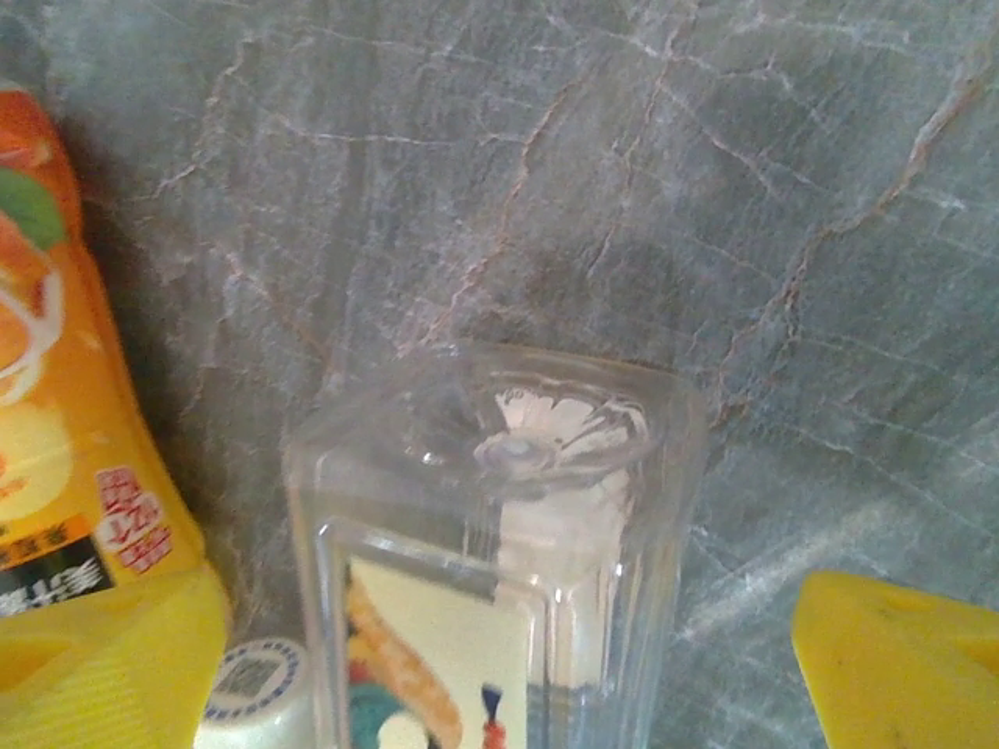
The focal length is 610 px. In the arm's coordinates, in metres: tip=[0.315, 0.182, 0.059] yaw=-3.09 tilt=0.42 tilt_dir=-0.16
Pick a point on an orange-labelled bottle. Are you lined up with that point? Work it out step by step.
Orange-labelled bottle: pixel (64, 389)
Spot straight below the gripper: (508, 598)
Error right in the image: about -0.109 m
Error up in the image: about 0.015 m
Image right, in the arm's axes = (cos(yaw), sin(yaw)) = (cos(-3.09), sin(-3.09)) = (-0.999, -0.052)
Image up, in the arm's axes = (-sin(yaw), cos(yaw)) = (0.052, -0.999)
Move = error right * image right + error up * image up = -0.109 * (-0.999, -0.052) + 0.015 * (0.052, -0.999) = (0.110, -0.009) m
New position = tip + move = (0.315, 0.182) + (0.110, -0.009) = (0.425, 0.173) m
Length of the move = sqrt(0.110^2 + (-0.009)^2) = 0.110 m
Lined up (within 0.02 m)? 0.110 >= 0.02, so no
